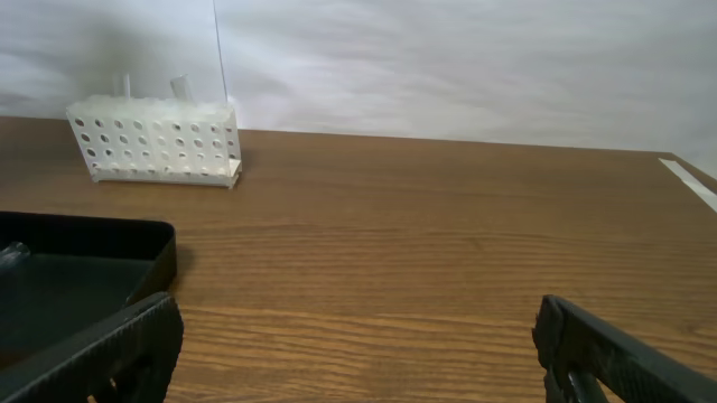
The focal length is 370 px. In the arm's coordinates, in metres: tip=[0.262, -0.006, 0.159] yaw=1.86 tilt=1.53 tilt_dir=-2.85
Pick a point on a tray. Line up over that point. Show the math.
Tray: pixel (78, 280)
Going straight down, the gripper lands: below the picture
Error right in the picture ≈ -0.241 m
Error up in the picture ≈ 0.166 m
Picture right, in the arm's axes = (cos(yaw), sin(yaw)) = (cos(1.86), sin(1.86)) = (-0.285, 0.958)
Picture up, in the arm's axes = (-sin(yaw), cos(yaw)) = (-0.958, -0.285)
Move = error right × picture right + error up × picture up = -0.241 × (-0.285, 0.958) + 0.166 × (-0.958, -0.285) = (-0.090, -0.278) m
Goal = tip + move = (0.262, -0.006) + (-0.090, -0.278) = (0.172, -0.284) m
Distance to move = √((-0.090)² + (-0.278)²) = 0.292 m
Already lined up (within 0.02 m)? 0.292 ≥ 0.02, so no
